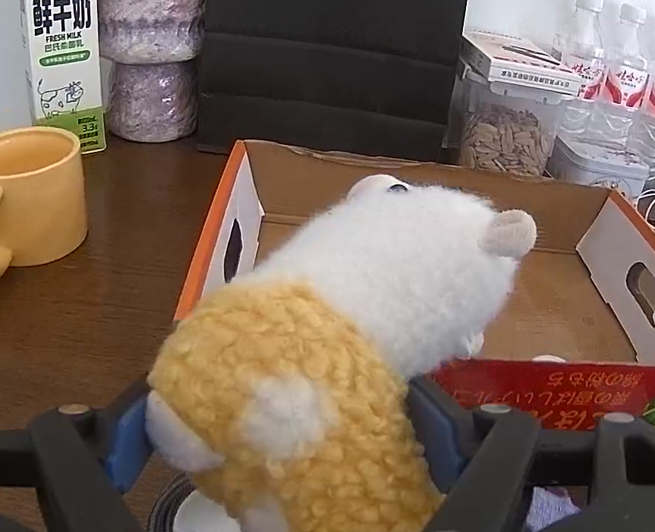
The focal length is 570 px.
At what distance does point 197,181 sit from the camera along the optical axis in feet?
1.715

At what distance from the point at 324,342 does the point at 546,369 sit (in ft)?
0.580

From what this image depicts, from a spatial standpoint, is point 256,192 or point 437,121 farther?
point 437,121

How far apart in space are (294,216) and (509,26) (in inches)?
14.29

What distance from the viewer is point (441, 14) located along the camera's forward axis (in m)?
0.494

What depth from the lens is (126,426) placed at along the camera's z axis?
4.24 inches

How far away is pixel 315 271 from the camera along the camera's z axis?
0.137m

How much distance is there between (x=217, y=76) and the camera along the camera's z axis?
0.544m

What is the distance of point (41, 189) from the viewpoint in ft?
1.156

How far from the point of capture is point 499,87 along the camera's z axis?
0.492 metres

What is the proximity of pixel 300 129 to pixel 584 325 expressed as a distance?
33.5 cm

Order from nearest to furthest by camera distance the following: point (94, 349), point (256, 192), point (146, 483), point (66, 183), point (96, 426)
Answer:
point (96, 426), point (146, 483), point (94, 349), point (66, 183), point (256, 192)

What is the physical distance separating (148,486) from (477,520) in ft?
0.735

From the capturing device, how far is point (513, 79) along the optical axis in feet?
1.576

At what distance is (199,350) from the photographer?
0.391ft

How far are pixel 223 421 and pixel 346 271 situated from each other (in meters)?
0.047

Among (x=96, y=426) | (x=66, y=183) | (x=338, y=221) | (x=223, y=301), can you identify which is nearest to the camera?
(x=96, y=426)

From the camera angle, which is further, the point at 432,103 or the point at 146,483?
the point at 432,103

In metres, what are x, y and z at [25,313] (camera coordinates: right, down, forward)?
(-0.199, 0.033, 0.337)

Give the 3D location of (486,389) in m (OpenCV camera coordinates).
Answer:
(0.078, 0.060, 0.265)

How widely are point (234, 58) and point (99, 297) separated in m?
0.293

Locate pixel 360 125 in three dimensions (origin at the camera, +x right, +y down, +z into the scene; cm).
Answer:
(3.4, -14.2, 56.1)

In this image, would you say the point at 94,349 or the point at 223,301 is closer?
the point at 223,301
